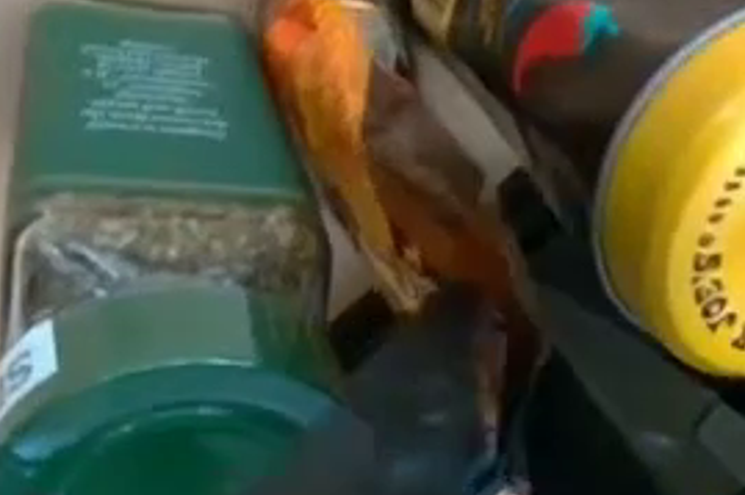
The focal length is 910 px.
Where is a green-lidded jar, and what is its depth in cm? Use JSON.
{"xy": [162, 388], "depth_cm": 10.2}
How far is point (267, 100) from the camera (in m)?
0.155
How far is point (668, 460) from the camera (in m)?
0.067
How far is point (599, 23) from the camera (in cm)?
12.4
